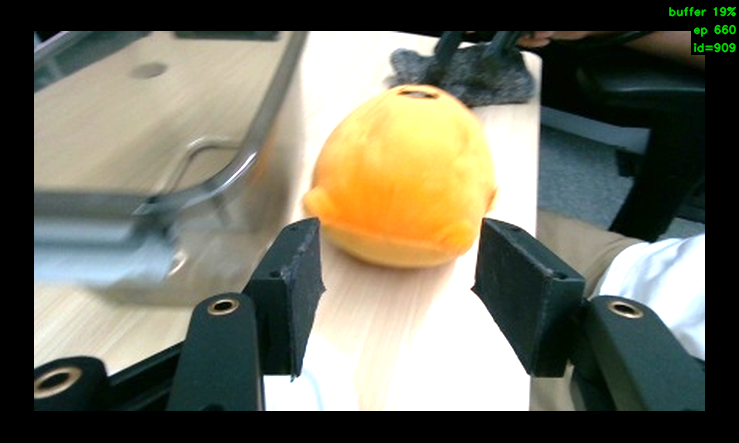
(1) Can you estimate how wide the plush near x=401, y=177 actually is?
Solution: 0.11 m
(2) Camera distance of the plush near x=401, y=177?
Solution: 0.20 m
